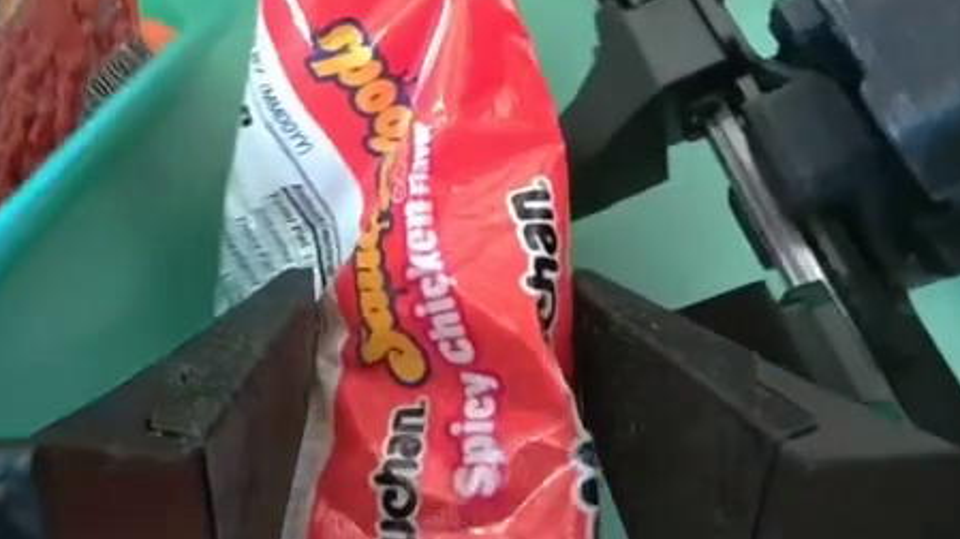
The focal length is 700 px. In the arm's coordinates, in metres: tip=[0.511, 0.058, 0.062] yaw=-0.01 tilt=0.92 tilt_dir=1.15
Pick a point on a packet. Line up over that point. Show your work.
Packet: at (415, 193)
Where the gripper would land: (441, 299)
Error right in the image ~ -0.013 m
Error up in the image ~ 0.009 m
Image right, in the arm's axes = (cos(yaw), sin(yaw)) = (cos(-0.01), sin(-0.01)) = (1.000, -0.010)
Image up, in the arm's axes = (-sin(yaw), cos(yaw)) = (0.010, 1.000)
Move = error right * image right + error up * image up = -0.013 * (1.000, -0.010) + 0.009 * (0.010, 1.000) = (-0.013, 0.009) m
Target = tip + move = (0.511, 0.058) + (-0.013, 0.009) = (0.498, 0.067) m
Distance to move = sqrt((-0.013)**2 + 0.009**2) = 0.016 m
Lined up before moving (within 0.02 m)? 0.016 < 0.02, so yes
